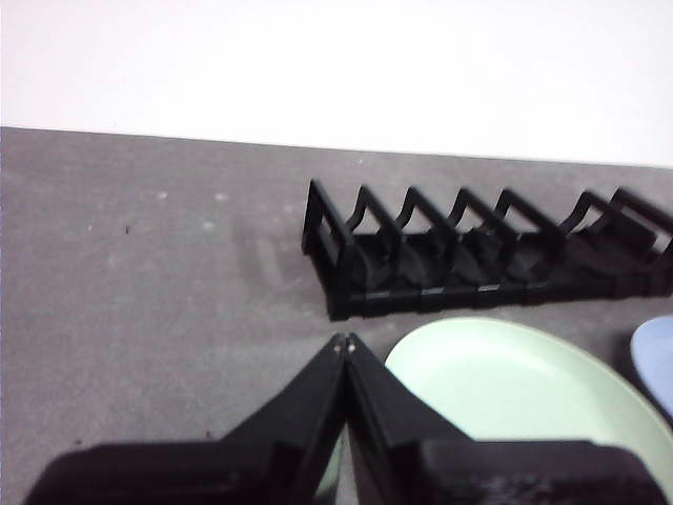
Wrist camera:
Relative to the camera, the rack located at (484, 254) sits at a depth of 19.4 inches.
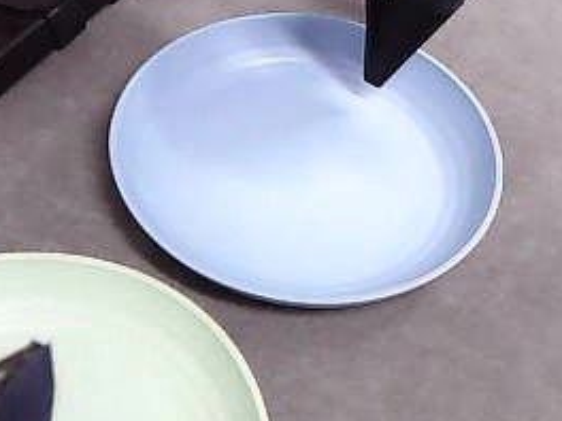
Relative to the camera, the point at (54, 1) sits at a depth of 21.5 inches.
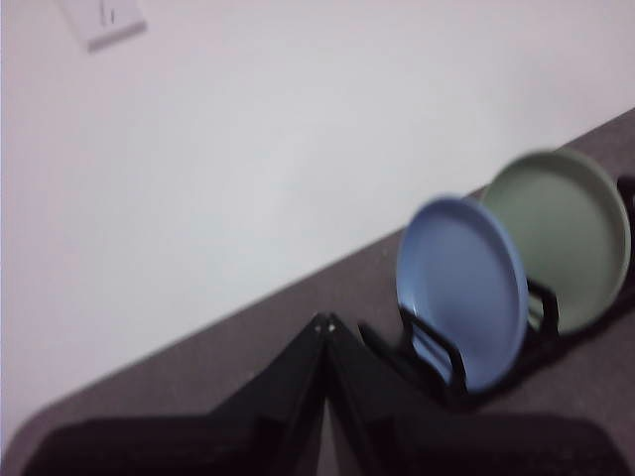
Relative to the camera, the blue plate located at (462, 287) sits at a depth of 18.6 inches.
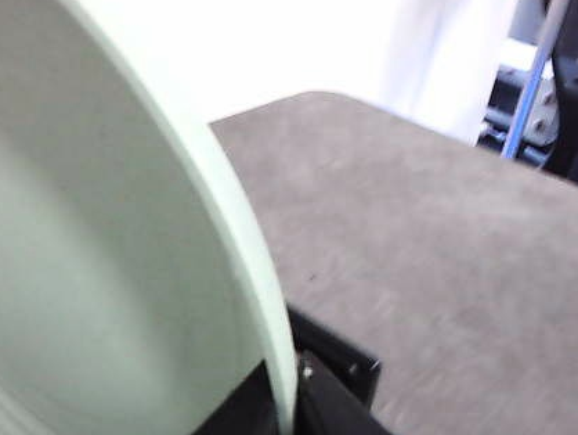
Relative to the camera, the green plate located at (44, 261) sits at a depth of 6.4 inches.
